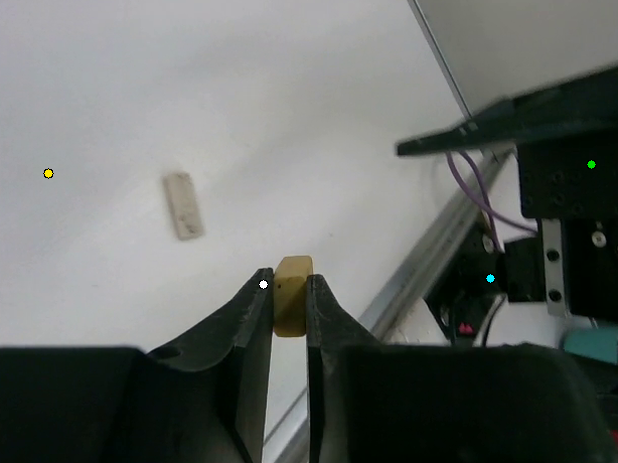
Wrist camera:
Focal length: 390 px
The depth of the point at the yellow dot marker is 26.9 cm.
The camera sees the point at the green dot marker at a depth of 16.7 cm.
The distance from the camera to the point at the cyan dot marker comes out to 51.3 cm.
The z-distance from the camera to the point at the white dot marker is 12.6 cm.
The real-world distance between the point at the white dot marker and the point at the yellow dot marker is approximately 22.7 cm.
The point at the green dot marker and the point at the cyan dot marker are 37.5 cm apart.
